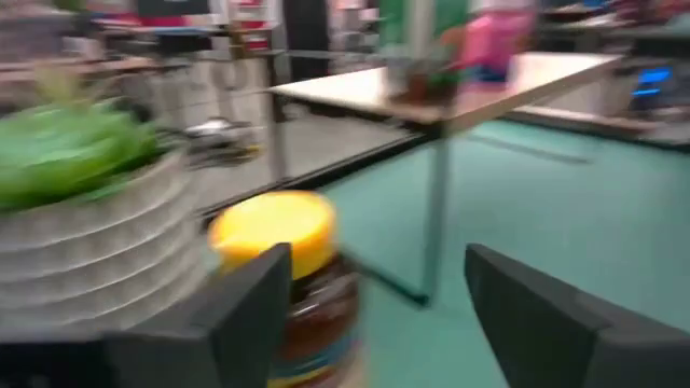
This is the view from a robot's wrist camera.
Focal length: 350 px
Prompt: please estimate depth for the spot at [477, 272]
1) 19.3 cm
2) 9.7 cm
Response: 2) 9.7 cm

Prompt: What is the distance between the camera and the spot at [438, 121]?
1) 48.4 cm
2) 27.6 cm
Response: 2) 27.6 cm

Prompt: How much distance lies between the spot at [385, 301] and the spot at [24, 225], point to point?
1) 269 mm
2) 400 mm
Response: 1) 269 mm

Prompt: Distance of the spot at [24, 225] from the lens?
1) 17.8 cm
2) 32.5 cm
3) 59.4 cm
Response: 1) 17.8 cm

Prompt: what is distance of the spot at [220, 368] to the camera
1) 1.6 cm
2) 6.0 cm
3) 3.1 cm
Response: 2) 6.0 cm

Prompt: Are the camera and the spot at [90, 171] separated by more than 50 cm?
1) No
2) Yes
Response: 1) No

